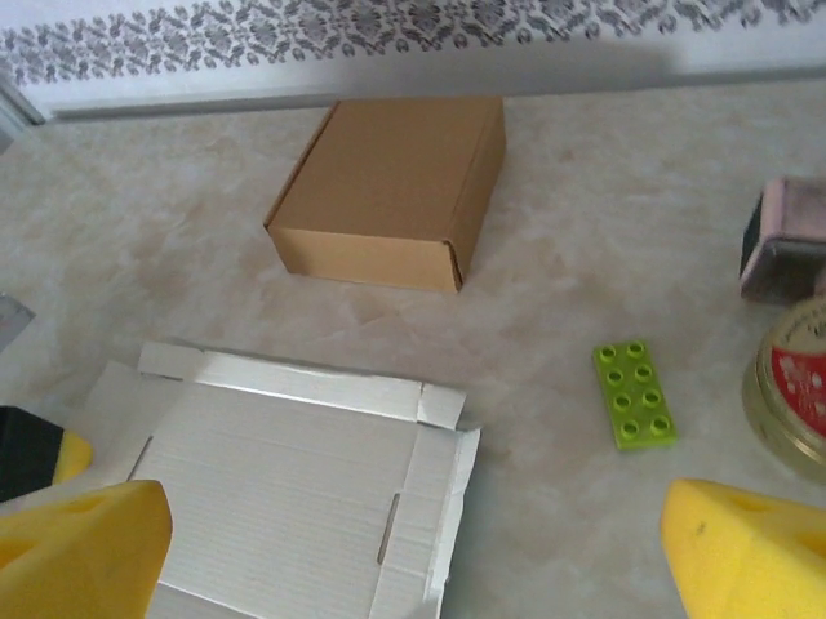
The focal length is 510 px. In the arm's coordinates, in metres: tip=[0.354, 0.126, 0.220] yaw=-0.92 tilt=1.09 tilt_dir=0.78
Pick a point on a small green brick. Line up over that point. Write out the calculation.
Small green brick: at (633, 395)
Going straight down, the gripper lands at: (514, 615)
Gap right in the image ~ 0.081 m
Gap up in the image ~ 0.106 m
Image right, in the arm's axes = (cos(yaw), sin(yaw)) = (cos(-0.92), sin(-0.92)) = (0.606, -0.796)
Image up, in the arm's axes = (-sin(yaw), cos(yaw)) = (0.796, 0.606)
Move = gap right * image right + gap up * image up = 0.081 * (0.606, -0.796) + 0.106 * (0.796, 0.606) = (0.133, 0.000) m
Goal = tip + move = (0.354, 0.126) + (0.133, 0.000) = (0.487, 0.126) m
Length of the move = sqrt(0.133**2 + 0.000**2) = 0.133 m
Lined up before the move (within 0.02 m)? 0.133 >= 0.02, so no
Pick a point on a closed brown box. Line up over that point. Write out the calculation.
Closed brown box: at (387, 187)
Going straight down, the gripper lands at: (514, 615)
Gap right in the image ~ -0.055 m
Gap up in the image ~ 0.272 m
Image right, in the arm's axes = (cos(yaw), sin(yaw)) = (cos(-0.92), sin(-0.92)) = (0.606, -0.796)
Image up, in the arm's axes = (-sin(yaw), cos(yaw)) = (0.796, 0.606)
Move = gap right * image right + gap up * image up = -0.055 * (0.606, -0.796) + 0.272 * (0.796, 0.606) = (0.183, 0.209) m
Goal = tip + move = (0.354, 0.126) + (0.183, 0.209) = (0.537, 0.335) m
Length of the move = sqrt(0.183**2 + 0.209**2) = 0.278 m
Lined up before the move (within 0.02 m)? 0.278 >= 0.02, so no
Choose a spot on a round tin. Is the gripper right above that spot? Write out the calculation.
Round tin: at (789, 401)
Going straight down, the gripper lands at: (514, 615)
Gap right in the image ~ 0.145 m
Gap up in the image ~ 0.082 m
Image right, in the arm's axes = (cos(yaw), sin(yaw)) = (cos(-0.92), sin(-0.92)) = (0.606, -0.796)
Image up, in the arm's axes = (-sin(yaw), cos(yaw)) = (0.796, 0.606)
Move = gap right * image right + gap up * image up = 0.145 * (0.606, -0.796) + 0.082 * (0.796, 0.606) = (0.153, -0.066) m
Goal = tip + move = (0.354, 0.126) + (0.153, -0.066) = (0.507, 0.060) m
Length of the move = sqrt(0.153**2 + (-0.066)**2) = 0.167 m
Lined up (within 0.02 m)? 0.167 >= 0.02, so no
